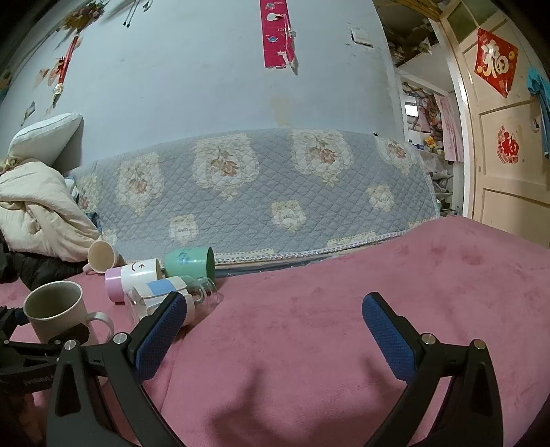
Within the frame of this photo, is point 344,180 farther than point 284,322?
Yes

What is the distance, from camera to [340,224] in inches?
22.12

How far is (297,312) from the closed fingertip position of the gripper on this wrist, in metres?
0.172

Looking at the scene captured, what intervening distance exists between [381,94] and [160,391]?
3.362 ft

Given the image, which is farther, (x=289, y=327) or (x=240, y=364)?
(x=289, y=327)

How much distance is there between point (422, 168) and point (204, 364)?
2.725 ft

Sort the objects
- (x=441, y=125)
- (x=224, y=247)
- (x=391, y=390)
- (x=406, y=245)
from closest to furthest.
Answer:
(x=391, y=390) < (x=406, y=245) < (x=224, y=247) < (x=441, y=125)

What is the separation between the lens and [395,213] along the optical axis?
564 millimetres

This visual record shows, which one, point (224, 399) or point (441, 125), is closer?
point (224, 399)

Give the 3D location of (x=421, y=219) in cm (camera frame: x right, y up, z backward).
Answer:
(48.1, 4.2, -57.0)

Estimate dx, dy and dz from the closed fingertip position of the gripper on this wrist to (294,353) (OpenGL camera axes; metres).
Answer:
(0.020, -0.093, -0.069)

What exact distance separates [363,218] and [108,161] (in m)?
0.878

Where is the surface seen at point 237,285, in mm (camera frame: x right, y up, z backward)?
(-70, -100, -384)

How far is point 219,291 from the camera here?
0.366m

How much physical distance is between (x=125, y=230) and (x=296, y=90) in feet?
2.430

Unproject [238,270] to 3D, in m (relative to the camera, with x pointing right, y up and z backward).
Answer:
(-0.089, -0.094, -0.504)

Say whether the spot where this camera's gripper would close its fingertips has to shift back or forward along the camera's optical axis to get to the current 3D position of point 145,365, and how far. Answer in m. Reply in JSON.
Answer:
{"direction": "back", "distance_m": 0.070}

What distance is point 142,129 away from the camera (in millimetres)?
602

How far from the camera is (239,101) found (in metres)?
0.620

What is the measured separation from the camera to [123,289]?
282 millimetres

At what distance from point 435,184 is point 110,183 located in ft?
10.056

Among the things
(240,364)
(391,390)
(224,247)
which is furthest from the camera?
(224,247)

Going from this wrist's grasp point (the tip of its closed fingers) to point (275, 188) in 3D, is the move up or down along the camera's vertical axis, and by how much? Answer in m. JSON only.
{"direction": "up", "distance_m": 0.155}

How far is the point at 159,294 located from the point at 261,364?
16.1cm

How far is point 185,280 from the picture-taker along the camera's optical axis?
331 mm

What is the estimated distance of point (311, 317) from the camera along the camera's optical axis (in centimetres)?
26.5

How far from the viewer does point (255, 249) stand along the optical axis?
524mm
